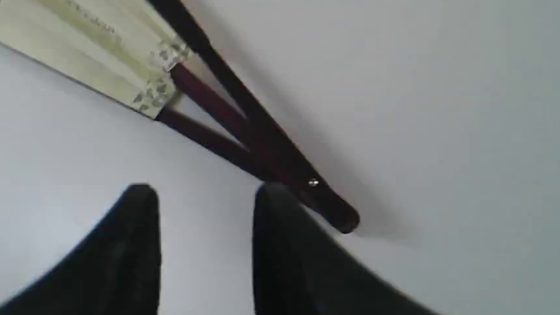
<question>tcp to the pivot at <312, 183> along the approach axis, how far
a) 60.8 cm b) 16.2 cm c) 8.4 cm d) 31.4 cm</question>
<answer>b) 16.2 cm</answer>
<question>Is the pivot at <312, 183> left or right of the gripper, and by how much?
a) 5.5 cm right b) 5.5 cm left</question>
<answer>a) 5.5 cm right</answer>
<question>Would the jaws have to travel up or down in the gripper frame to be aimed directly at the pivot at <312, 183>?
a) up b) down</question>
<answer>b) down</answer>
